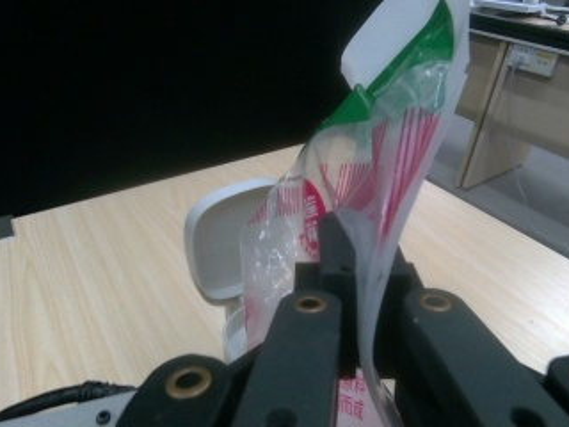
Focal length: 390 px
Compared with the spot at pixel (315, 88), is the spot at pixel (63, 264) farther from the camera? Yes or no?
No

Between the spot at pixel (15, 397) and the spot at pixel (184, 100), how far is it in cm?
42 cm

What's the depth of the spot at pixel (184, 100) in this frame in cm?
59 cm

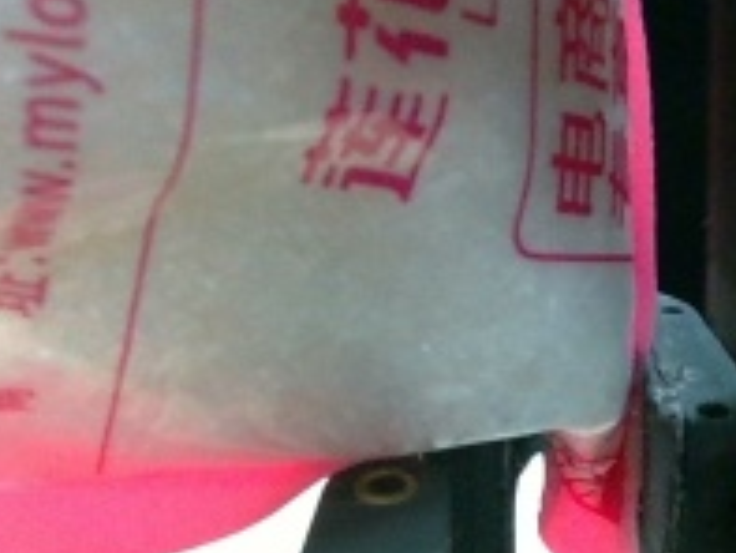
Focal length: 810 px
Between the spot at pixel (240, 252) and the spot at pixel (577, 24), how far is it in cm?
3 cm

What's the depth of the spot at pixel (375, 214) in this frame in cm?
6 cm

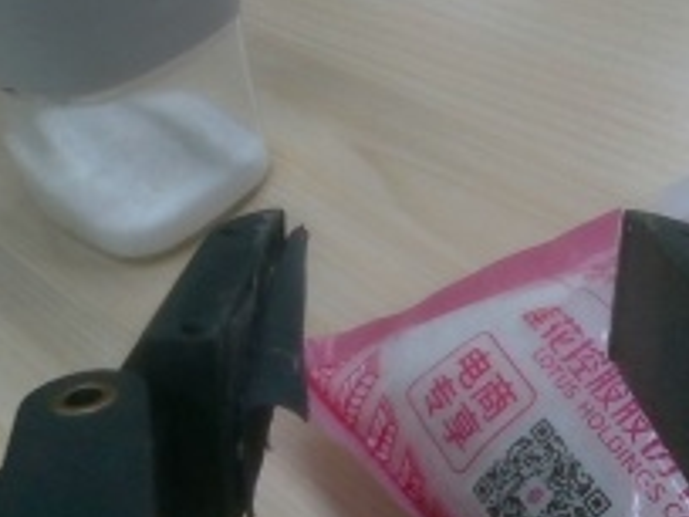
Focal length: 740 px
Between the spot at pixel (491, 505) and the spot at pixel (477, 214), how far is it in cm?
13 cm

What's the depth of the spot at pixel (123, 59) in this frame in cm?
20 cm

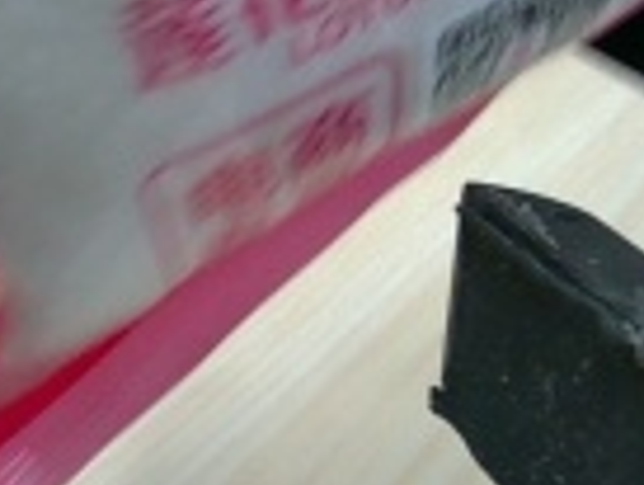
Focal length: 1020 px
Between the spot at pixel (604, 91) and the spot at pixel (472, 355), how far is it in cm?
29 cm

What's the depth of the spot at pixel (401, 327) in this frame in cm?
23 cm

